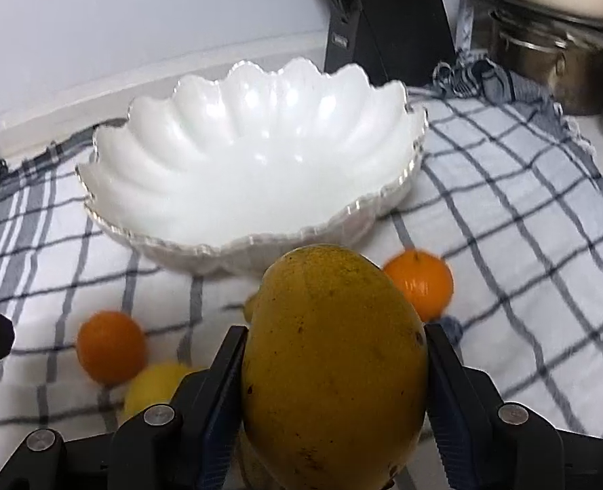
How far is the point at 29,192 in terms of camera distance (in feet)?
1.351

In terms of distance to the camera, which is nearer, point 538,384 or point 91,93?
point 538,384

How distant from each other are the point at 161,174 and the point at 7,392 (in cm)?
24.0

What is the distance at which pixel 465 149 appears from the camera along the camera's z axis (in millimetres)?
396

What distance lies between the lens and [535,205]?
320mm

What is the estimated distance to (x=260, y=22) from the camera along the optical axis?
0.508m

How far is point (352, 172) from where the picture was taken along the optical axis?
36.2cm

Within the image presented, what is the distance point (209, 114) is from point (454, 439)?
1.338 feet

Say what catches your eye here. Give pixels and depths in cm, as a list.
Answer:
- yellow mango [336,372]: 8.8 cm

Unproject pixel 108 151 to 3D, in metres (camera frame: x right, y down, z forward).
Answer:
(-0.175, -0.082, 0.343)

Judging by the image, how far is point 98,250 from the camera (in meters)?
0.330

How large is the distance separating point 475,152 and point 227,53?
349mm

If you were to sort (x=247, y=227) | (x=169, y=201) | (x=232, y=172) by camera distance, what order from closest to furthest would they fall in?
(x=247, y=227), (x=169, y=201), (x=232, y=172)

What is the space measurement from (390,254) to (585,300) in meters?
0.151

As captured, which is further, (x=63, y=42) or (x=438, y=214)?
(x=63, y=42)

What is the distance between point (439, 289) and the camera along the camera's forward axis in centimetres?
23.6

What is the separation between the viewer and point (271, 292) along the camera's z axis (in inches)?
4.42

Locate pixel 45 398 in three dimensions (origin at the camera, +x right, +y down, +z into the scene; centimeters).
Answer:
(-17.2, 10.3, 22.7)
